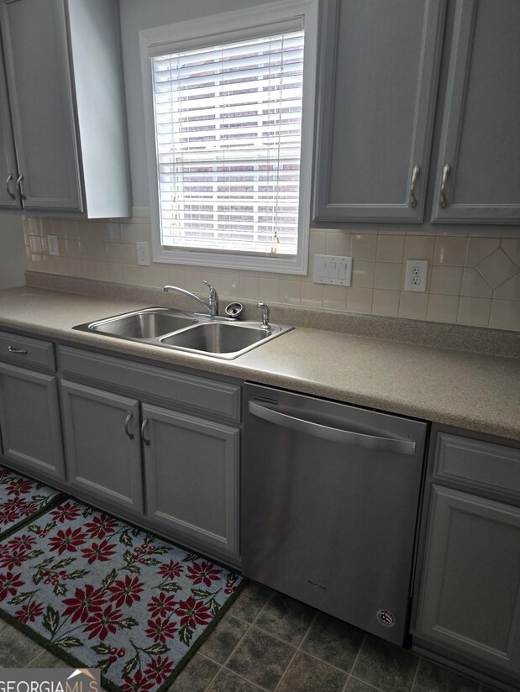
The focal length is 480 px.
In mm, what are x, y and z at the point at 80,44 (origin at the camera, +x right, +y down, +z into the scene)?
(-805, -1349, 2161)

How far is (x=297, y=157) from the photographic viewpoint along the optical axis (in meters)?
2.06

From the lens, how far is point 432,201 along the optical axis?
5.00ft

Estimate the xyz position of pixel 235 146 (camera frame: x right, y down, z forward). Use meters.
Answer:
(-0.11, -0.91, 2.20)

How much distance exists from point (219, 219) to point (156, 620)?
1.72 m

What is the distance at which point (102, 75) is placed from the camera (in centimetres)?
229

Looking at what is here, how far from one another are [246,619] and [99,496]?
902 mm

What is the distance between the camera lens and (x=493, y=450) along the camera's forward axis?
1294mm

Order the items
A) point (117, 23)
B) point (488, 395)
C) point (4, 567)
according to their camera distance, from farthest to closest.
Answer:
point (117, 23) > point (4, 567) > point (488, 395)

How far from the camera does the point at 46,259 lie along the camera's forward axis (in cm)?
297

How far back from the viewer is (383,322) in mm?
1977

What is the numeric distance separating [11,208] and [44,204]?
27 cm

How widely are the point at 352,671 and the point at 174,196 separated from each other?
84.3 inches

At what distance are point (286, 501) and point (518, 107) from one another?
140 centimetres

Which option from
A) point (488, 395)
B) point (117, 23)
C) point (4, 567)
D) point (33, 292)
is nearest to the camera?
point (488, 395)

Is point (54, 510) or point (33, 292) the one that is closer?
point (54, 510)

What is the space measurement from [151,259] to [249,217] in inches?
24.7

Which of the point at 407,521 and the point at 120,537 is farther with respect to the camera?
the point at 120,537

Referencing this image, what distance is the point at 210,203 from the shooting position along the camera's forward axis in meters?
2.36

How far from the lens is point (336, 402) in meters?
1.49

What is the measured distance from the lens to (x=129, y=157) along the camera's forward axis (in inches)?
97.8

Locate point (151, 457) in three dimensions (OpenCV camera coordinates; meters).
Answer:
(-0.45, 0.46, 1.99)

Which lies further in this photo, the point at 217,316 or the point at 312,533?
the point at 217,316
